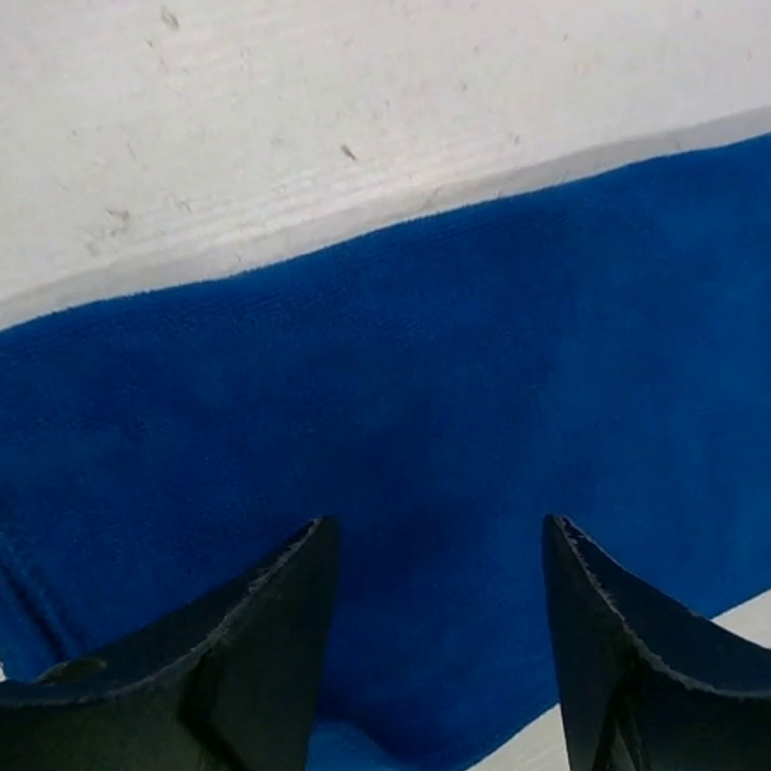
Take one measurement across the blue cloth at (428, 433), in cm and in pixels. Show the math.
Actual size ≈ 15.6 cm
Edges: (377, 232), (507, 738)
Apparent size = sqrt((507 - 377)^2 + (738 - 232)^2) = 522 px
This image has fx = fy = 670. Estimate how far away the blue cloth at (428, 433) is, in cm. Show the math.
Depth = focal length * actual size / apparent size = 670 * 15.6 / 522 = 20.0 cm
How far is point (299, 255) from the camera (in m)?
0.174
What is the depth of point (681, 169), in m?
0.197
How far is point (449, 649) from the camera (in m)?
0.194
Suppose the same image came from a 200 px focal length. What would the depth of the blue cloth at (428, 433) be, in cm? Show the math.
Depth = focal length * actual size / apparent size = 200 * 15.6 / 522 = 6.0 cm
